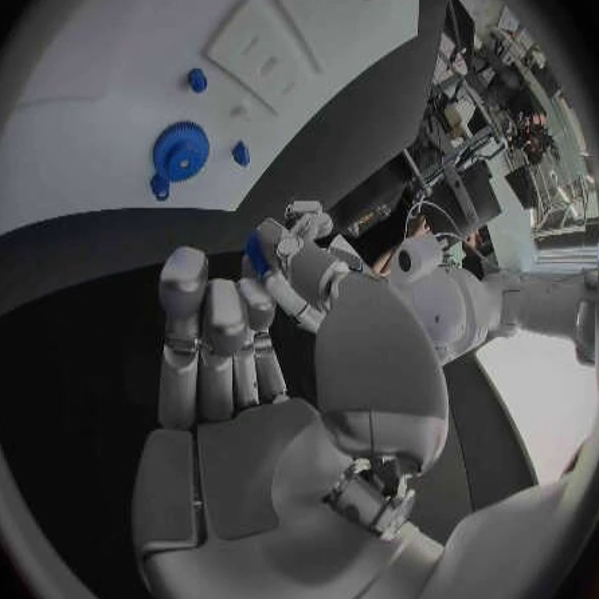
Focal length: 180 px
Could you estimate how far the blue gear seen at (180, 151) is from the camera? Give it in mm.
127
Say the depth of the surface at (183, 233). Give it in mm.
278
From where this photo was taken, how far away is the surface at (294, 124)? Give it in mm.
208
